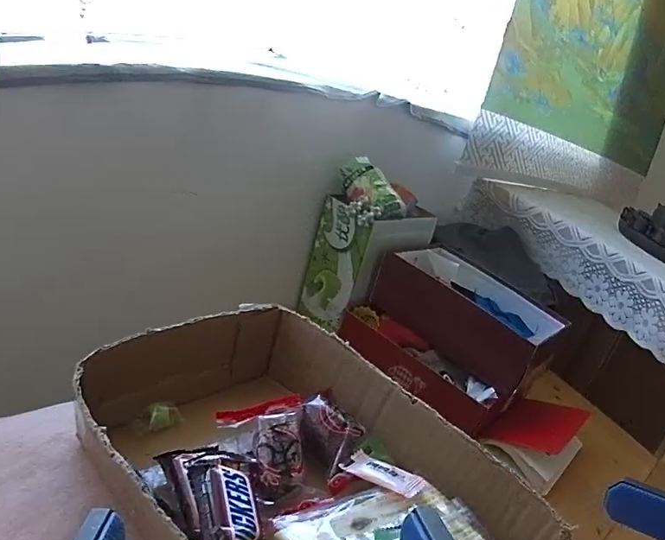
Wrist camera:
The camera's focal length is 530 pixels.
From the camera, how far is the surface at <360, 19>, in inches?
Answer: 69.4 inches, roughly.
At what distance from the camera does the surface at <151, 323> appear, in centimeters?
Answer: About 81.4 centimeters.
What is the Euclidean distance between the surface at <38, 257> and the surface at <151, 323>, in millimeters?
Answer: Close to 236 millimeters.
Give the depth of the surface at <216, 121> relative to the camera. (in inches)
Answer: 29.0 inches.
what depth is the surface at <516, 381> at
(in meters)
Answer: Around 0.774 meters.
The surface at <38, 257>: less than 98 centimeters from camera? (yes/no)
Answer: Yes
